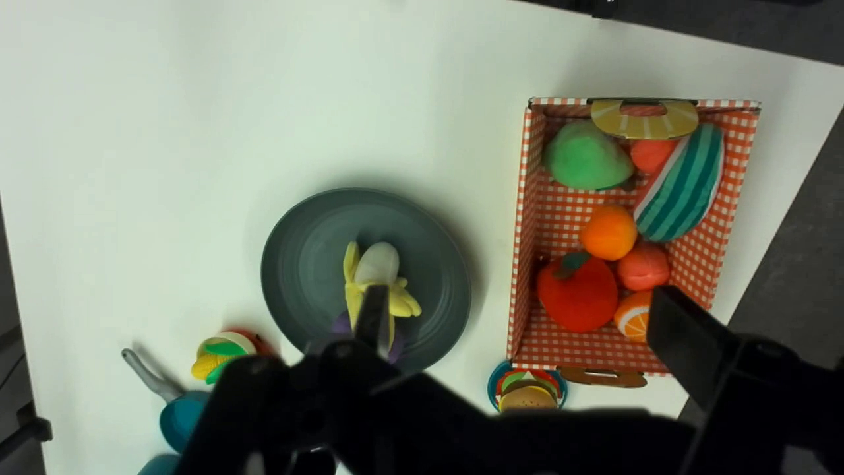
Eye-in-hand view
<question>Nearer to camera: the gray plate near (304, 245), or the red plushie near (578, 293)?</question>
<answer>The red plushie.</answer>
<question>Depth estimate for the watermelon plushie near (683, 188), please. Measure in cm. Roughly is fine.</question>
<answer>41cm.</answer>
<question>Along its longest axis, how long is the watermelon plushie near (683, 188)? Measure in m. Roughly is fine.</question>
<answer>0.11m.</answer>
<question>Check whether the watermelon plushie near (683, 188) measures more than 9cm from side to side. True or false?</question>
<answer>False.</answer>
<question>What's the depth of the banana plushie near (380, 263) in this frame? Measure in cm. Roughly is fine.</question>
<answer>54cm.</answer>
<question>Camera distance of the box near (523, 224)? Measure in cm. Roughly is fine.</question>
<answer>45cm.</answer>
